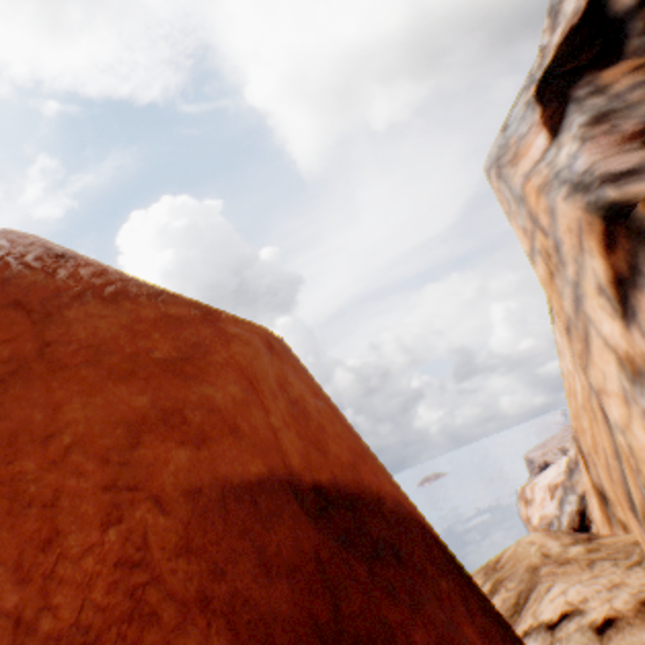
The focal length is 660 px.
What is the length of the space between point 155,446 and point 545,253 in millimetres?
9468

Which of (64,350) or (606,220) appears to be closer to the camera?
(64,350)

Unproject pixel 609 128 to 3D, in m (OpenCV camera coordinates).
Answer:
(3.71, -2.64, 9.00)

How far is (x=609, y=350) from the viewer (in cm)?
899

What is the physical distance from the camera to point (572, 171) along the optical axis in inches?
356

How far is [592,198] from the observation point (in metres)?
8.25

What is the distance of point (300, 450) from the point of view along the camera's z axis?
1918 mm

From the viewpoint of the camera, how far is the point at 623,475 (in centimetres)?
1239

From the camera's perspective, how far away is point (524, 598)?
589 inches

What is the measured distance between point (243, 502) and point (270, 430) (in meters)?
0.27

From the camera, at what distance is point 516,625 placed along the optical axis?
14.6 metres

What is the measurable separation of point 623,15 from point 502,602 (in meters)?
11.9

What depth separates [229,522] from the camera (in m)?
1.63

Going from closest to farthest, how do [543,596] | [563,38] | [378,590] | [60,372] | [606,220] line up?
1. [378,590]
2. [60,372]
3. [606,220]
4. [563,38]
5. [543,596]

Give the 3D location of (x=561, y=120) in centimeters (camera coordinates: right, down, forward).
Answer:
(350, -309, 1006)

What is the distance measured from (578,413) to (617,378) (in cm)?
761

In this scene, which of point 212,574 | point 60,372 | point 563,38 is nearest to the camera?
point 212,574

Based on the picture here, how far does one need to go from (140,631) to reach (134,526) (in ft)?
0.71

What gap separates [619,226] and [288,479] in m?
6.71

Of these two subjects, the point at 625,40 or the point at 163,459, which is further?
the point at 625,40

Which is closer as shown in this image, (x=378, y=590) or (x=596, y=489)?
(x=378, y=590)

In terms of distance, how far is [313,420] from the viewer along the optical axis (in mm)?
2073

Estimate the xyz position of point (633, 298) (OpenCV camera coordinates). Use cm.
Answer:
(327, -36, 776)
